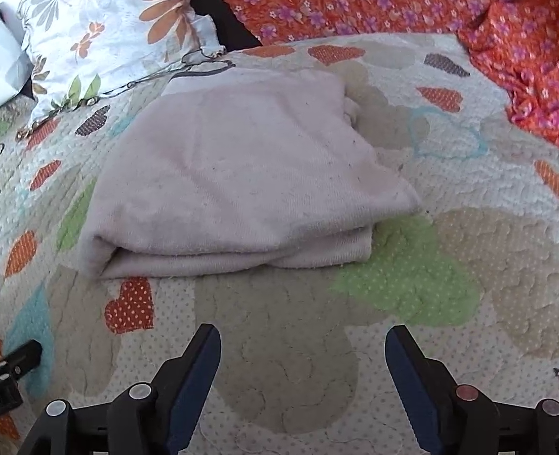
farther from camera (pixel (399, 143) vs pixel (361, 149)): pixel (399, 143)
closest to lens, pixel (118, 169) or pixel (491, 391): pixel (491, 391)
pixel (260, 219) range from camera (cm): 17.6
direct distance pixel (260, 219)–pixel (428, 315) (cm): 11.1
